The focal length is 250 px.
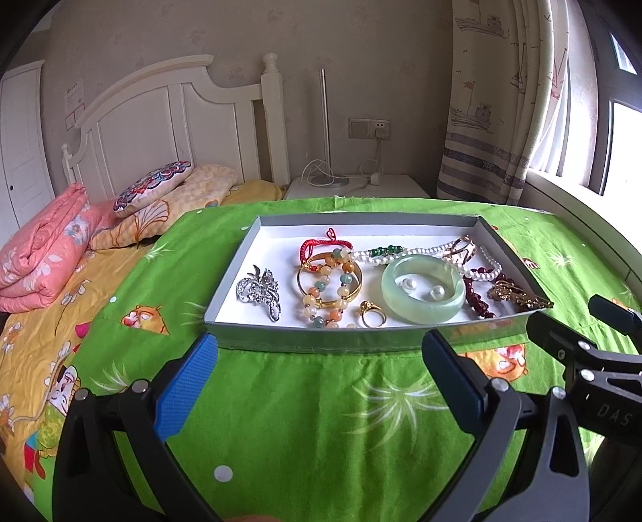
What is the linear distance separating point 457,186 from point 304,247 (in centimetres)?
69.3

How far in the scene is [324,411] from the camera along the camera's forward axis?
136mm

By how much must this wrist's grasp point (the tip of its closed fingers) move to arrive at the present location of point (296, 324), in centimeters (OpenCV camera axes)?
(-1.9, 1.3, 6.3)

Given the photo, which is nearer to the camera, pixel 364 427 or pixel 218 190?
pixel 364 427

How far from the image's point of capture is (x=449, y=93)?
76.7cm

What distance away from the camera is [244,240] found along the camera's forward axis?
0.819 ft

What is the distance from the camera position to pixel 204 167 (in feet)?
2.972

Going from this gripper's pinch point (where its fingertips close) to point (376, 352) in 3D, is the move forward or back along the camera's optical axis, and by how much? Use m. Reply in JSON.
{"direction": "forward", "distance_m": 0.038}

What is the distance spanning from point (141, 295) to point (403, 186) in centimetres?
90.0

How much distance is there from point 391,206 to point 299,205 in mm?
145

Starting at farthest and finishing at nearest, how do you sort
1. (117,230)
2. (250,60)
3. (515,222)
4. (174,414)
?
(250,60) → (117,230) → (515,222) → (174,414)

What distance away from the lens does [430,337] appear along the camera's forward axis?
0.323 ft

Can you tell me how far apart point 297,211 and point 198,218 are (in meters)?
0.177

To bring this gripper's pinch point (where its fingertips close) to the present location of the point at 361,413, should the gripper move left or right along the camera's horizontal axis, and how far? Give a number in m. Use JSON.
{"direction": "right", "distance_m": 0.026}

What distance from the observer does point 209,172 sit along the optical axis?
0.884m

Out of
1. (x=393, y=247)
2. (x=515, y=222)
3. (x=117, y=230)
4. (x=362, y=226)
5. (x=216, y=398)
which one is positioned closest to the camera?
(x=216, y=398)

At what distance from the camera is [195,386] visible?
3.22 inches

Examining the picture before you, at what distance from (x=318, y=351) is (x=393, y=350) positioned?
55 millimetres

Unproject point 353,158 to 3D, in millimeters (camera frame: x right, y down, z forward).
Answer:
(143, -452, 988)

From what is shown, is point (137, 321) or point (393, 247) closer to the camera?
point (137, 321)

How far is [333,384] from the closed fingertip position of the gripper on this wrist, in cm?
5.1

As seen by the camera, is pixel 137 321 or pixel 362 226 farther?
pixel 362 226

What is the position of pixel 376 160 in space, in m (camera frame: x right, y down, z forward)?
(0.243, -0.451, 0.985)

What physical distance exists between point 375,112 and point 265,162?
515 mm

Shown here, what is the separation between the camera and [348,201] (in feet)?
1.282

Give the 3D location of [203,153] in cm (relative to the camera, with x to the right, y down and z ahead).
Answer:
(-52.2, -49.7, 93.9)

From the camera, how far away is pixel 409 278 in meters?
0.231
